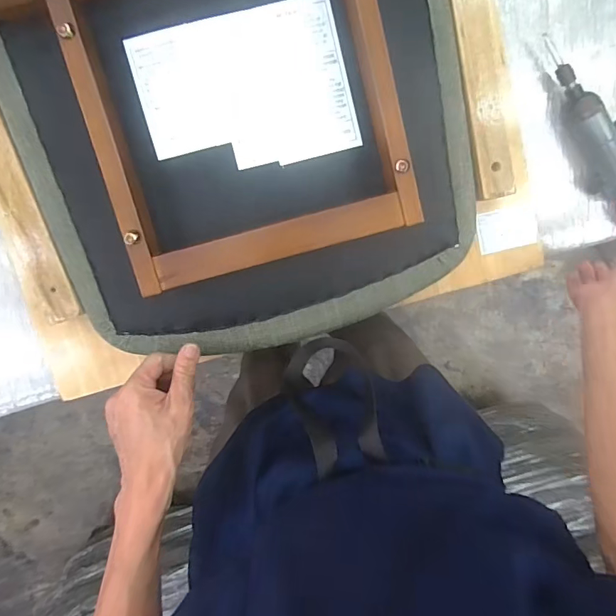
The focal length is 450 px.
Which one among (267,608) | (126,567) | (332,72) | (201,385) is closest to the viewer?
(267,608)

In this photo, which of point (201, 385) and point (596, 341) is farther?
point (201, 385)

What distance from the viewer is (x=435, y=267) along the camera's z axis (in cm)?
49.4

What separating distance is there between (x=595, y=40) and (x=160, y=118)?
51.7 cm

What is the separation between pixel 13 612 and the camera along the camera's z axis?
4.694 ft

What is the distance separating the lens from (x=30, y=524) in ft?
4.463

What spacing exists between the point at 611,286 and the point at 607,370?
97 mm

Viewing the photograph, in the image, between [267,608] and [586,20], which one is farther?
[586,20]

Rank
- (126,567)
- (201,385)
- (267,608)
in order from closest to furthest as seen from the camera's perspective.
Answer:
(267,608)
(126,567)
(201,385)

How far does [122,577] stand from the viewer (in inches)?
14.80

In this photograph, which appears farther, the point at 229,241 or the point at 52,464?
the point at 52,464

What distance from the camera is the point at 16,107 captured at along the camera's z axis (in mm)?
435

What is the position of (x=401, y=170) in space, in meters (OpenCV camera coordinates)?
(0.092, -0.137, 0.425)

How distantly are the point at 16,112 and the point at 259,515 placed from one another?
45.4 cm

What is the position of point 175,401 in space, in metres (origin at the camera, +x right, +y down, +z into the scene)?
(-0.121, 0.082, 0.422)

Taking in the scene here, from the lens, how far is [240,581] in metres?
0.304

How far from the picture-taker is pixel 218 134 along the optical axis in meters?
0.449

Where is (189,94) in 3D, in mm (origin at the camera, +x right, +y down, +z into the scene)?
(-123, -223, 440)

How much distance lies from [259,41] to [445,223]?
0.909ft

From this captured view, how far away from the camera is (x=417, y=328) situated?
1366 millimetres

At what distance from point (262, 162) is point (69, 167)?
20.2 centimetres

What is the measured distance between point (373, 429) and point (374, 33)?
362mm

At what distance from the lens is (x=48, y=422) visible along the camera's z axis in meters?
1.317
